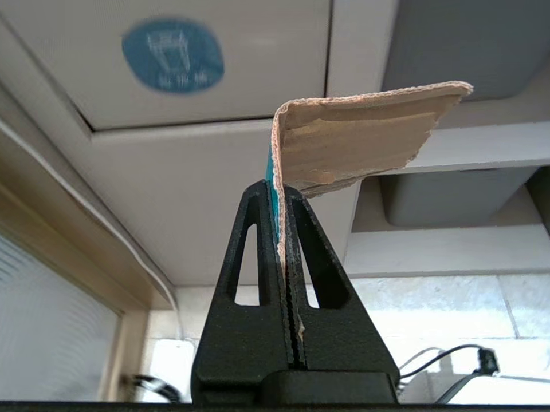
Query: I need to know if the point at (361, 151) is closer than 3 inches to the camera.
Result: no
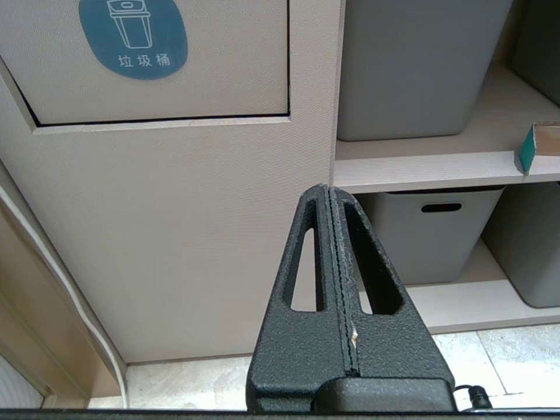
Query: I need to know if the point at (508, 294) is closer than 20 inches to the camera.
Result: no
